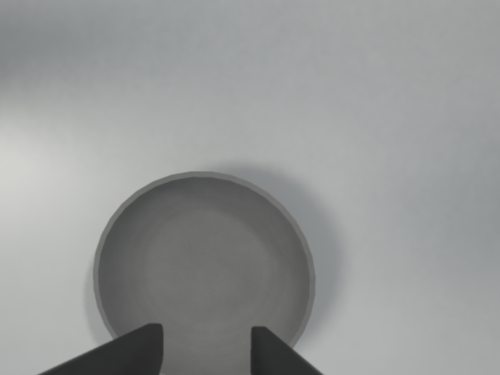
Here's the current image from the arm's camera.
What side-to-side motion aligns the claw with the bowl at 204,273? Reply in plain English. Answer: Best guess: 1.2cm left.
Specify the displacement of the fingertips to the surface at 435,184, resolved along the gripper's left-right, up-down and forward-back axes. Reply in plain English. Answer: 12.0cm right, 3.5cm up and 12.9cm forward in the hand's frame.
The surface at 41,34 within 29cm of the fingers' ends? True or false? Answer: true
In this image, how far are the gripper's fingertips from the surface at 447,270? Reply in plain English. Answer: About 18.3cm.
What's the remaining forward stroke to the bowl? Reply in plain English. Answer: The bowl: 13.1cm.
